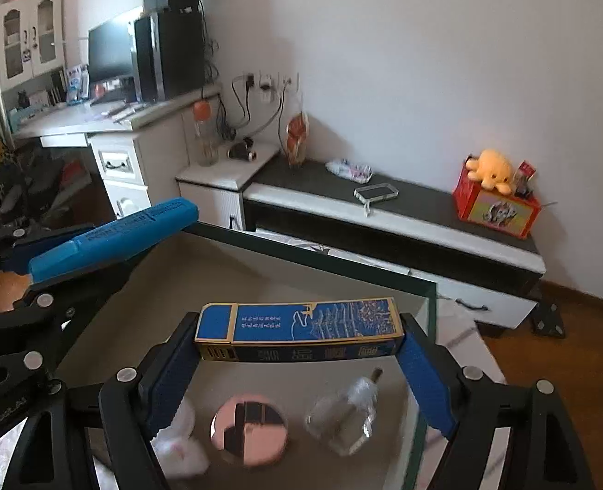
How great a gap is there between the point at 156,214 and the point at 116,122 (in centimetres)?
89.7

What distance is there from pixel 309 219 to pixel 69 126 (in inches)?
43.59

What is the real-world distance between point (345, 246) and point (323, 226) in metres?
0.108

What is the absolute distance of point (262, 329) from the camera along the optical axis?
9.9 cm

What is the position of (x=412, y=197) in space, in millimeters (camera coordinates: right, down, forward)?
(426, -179, 1022)

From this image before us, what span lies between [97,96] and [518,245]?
7.494 feet

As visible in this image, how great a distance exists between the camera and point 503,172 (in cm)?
77.9

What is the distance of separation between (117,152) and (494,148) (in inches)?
56.19

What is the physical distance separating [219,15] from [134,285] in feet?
3.999

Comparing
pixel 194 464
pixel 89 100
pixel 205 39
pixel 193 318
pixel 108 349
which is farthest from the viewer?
pixel 89 100

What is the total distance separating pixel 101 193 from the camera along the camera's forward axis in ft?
5.626

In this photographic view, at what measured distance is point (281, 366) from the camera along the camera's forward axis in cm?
21.9

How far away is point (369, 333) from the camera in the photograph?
0.317ft

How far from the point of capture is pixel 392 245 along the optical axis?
955mm

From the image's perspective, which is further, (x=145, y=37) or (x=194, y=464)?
(x=145, y=37)

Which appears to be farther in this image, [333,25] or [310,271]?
[333,25]

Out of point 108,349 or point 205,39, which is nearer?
point 108,349

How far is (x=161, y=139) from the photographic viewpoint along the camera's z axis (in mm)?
890

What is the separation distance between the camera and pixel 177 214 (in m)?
0.143

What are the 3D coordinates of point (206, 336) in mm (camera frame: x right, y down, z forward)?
(-34, 33, 95)

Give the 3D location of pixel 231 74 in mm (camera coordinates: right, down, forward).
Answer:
(-305, -749, 1060)

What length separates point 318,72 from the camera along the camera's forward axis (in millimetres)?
966

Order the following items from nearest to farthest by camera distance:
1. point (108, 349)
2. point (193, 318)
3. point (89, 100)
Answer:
point (193, 318) < point (108, 349) < point (89, 100)
